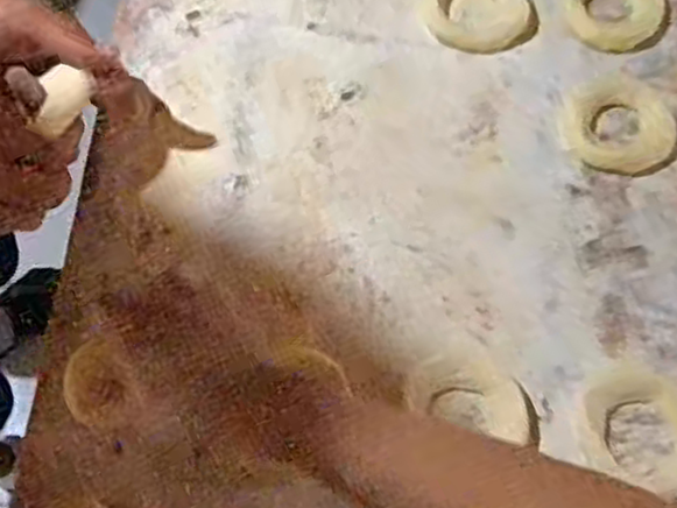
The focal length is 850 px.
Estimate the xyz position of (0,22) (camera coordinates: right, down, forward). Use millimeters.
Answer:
(-215, -147, 523)

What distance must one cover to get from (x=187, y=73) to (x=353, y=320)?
8.90 inches

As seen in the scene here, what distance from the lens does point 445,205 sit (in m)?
0.596

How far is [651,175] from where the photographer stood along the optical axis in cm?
61.2

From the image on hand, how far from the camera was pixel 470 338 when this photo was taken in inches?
22.08

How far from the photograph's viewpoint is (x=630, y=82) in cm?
63.8

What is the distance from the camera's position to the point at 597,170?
617 millimetres

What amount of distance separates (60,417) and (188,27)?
1.010 feet

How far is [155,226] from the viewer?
0.576 meters

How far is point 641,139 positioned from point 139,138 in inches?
14.02

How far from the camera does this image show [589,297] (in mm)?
578

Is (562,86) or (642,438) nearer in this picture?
(642,438)

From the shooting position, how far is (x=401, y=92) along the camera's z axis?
2.074 feet

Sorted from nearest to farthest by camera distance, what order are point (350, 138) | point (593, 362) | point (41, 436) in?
1. point (41, 436)
2. point (593, 362)
3. point (350, 138)

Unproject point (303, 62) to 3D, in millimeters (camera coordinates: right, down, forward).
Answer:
(-28, -144, 639)

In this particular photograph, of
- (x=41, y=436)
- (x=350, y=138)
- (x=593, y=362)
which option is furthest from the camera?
(x=350, y=138)

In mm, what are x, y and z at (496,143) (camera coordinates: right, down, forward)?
(110, -78, 619)

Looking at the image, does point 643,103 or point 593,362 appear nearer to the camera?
point 593,362

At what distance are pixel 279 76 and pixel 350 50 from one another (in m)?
0.059

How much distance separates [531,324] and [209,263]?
0.217m

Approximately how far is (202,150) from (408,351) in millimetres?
203

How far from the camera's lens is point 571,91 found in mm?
637

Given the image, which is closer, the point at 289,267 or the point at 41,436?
the point at 41,436
